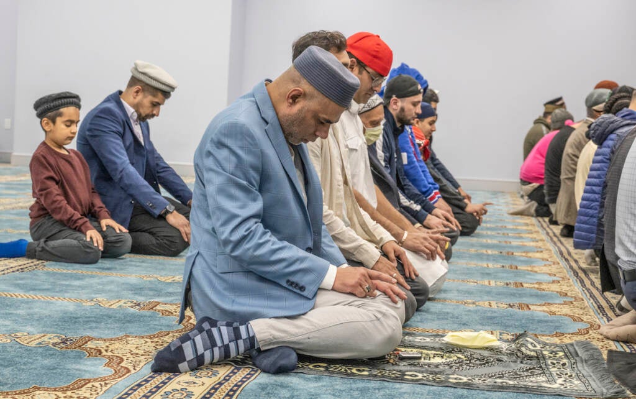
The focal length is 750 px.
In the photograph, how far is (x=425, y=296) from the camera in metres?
3.11

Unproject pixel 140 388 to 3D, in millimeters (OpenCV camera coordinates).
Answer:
(-439, 469, 1866)

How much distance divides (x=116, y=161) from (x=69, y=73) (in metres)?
7.34

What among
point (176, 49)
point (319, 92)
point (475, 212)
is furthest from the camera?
point (176, 49)

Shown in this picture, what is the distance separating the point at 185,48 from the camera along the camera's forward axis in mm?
10625

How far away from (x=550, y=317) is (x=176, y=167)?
8298mm

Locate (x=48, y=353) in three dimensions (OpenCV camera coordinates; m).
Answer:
(-0.78, 0.45, 2.18)

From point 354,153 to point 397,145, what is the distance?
1.15 meters

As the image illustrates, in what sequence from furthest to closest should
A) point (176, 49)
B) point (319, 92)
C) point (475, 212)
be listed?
point (176, 49) → point (475, 212) → point (319, 92)

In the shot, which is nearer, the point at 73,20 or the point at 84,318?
the point at 84,318

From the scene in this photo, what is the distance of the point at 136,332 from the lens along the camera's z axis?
251 cm

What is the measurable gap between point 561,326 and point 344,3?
9.34 m

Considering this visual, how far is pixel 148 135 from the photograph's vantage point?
4.43m

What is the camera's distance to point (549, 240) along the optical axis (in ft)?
20.0

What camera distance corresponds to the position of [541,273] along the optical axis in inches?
177

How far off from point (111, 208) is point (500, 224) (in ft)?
13.5

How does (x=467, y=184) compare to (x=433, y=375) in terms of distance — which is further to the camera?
(x=467, y=184)

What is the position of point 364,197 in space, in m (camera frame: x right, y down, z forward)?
(0.20, -0.01, 3.19)

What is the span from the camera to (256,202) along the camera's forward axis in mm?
2041

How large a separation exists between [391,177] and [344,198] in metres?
1.01

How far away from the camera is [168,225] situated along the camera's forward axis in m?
4.35

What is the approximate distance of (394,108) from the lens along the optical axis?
13.4 feet

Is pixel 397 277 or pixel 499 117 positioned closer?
pixel 397 277
